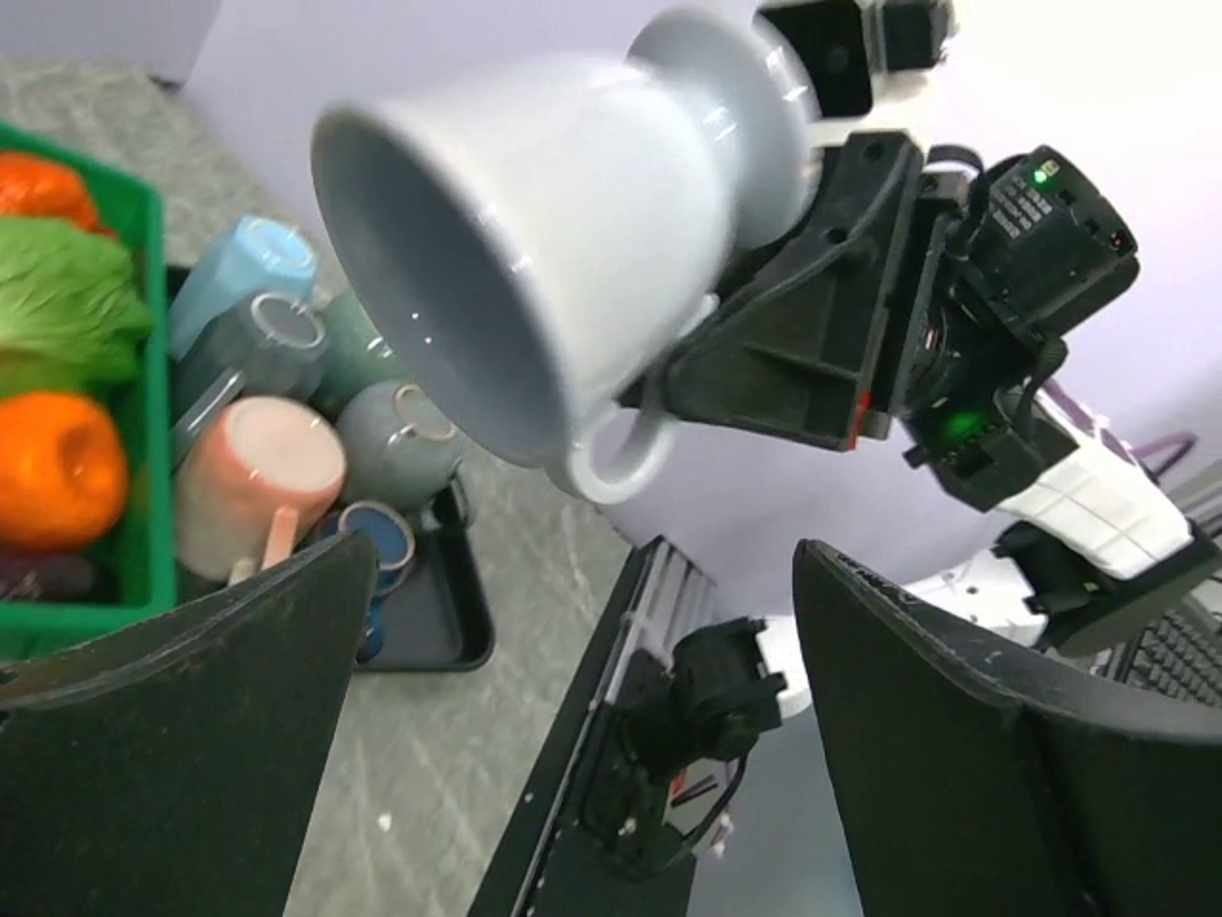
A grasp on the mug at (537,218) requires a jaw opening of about 4.4 inches.
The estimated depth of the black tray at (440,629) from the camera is 22.1 inches.
